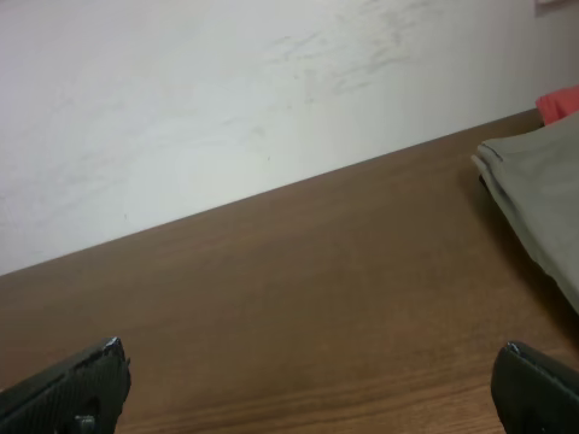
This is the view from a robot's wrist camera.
What's the camera depth reading for the spot at pixel x=504, y=405, in mm? Roughly is fine. Answer: 87
The spot at pixel x=241, y=121 — depth, in mm? Roughly is fine. Answer: 592
When you look at this picture and think about how far things are from the camera, which would you say is nearer, the spot at pixel x=550, y=82 or the spot at pixel x=298, y=400? Answer: spot at pixel x=298, y=400
Is the spot at pixel x=163, y=344 nearer the camera than the spot at pixel x=181, y=47 is? Answer: Yes
